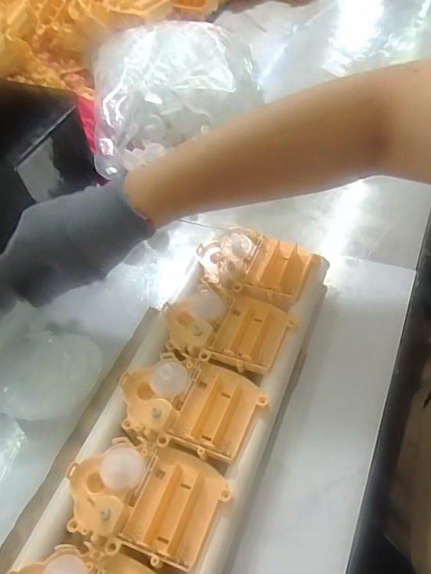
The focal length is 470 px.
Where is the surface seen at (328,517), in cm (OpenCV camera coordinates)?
(7.6, 15.5, 30.4)

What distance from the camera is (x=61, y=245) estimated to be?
0.352 m

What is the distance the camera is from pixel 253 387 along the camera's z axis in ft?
1.141

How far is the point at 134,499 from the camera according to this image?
30.0 centimetres

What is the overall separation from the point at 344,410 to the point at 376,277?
143 mm

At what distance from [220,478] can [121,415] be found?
8.7 centimetres

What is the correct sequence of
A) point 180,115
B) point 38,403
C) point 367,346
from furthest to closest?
point 180,115 > point 367,346 > point 38,403

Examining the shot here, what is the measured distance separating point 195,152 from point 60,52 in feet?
1.616

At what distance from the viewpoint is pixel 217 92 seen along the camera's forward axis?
0.488m

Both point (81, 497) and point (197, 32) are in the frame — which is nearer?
point (81, 497)

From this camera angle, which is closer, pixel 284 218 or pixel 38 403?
pixel 38 403

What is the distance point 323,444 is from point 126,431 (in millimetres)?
145

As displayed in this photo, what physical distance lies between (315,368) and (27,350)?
242 millimetres

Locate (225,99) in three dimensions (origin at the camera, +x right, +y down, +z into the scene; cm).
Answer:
(1.1, -18.5, 49.2)

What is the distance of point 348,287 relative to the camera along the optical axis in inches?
17.33

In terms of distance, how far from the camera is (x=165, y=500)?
30.0 cm

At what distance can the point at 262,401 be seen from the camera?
0.333m

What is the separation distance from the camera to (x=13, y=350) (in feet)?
1.318

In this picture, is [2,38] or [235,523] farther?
[2,38]

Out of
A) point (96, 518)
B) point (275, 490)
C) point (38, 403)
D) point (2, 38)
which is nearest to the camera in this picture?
point (96, 518)

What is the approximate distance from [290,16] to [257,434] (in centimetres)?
74.6

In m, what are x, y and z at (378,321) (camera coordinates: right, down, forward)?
(0.145, 0.031, 0.417)

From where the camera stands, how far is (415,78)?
315 millimetres
